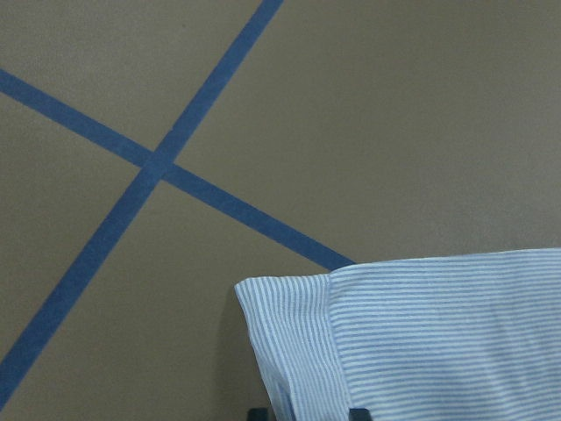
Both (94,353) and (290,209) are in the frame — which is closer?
(94,353)

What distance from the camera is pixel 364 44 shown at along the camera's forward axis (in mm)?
247

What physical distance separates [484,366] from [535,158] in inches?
5.31

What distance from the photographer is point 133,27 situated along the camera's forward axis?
212mm

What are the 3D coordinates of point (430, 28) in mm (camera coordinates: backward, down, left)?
(-266, -121, -98)

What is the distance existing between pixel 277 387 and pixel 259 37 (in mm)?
181

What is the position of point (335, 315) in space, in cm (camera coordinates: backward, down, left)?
(-17.8, 4.5, -2.4)

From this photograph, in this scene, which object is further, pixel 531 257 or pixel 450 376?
pixel 531 257

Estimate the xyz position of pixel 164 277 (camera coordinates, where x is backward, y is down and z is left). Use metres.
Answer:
(-0.173, 0.027, 0.049)

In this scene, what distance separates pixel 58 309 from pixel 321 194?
12.6 centimetres

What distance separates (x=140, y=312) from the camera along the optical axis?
16.6 cm

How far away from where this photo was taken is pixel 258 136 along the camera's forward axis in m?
0.207

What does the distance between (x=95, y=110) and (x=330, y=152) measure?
11.7 centimetres

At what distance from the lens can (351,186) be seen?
21.0cm

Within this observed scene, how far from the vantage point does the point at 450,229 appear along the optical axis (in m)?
0.216

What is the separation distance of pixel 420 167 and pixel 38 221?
7.42 inches

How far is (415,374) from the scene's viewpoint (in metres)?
0.180

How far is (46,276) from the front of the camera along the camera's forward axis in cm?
16.2

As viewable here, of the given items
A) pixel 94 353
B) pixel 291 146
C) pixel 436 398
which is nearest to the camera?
pixel 94 353

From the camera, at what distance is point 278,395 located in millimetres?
161

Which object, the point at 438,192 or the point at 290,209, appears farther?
the point at 438,192

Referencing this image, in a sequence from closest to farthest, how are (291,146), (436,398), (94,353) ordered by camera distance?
(94,353)
(436,398)
(291,146)

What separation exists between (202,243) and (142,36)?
0.378 feet
